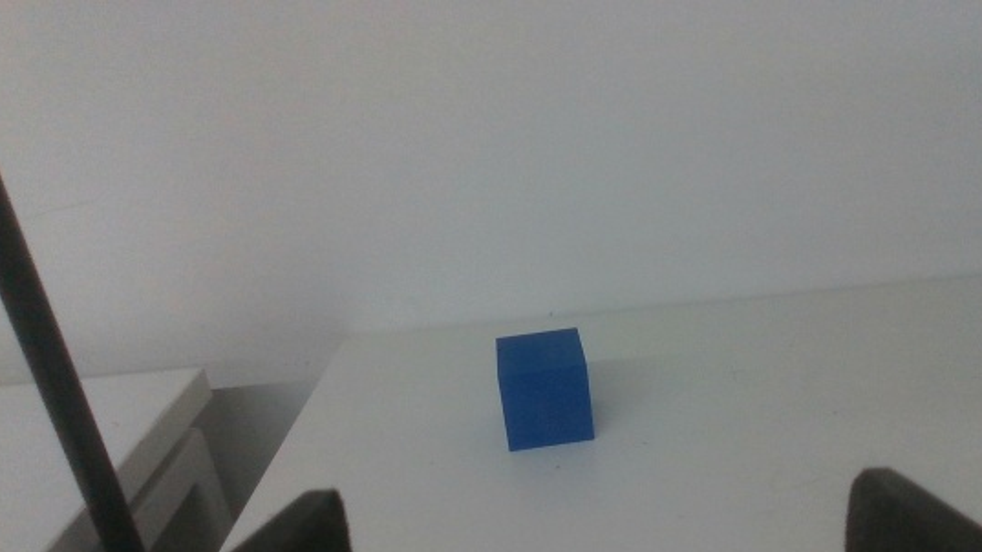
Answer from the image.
Seen from the wrist camera, is moving the thin dark rod at (17, 276) toward the blue cube at (542, 357) a move to the right or to the left?
right
do the fingertips overshoot the blue cube at (542, 357) when the gripper goes 20 centimetres forward?
no
Does moving the gripper forward 12 centimetres result in the fingertips stopping short of the thin dark rod at (17, 276)?
yes
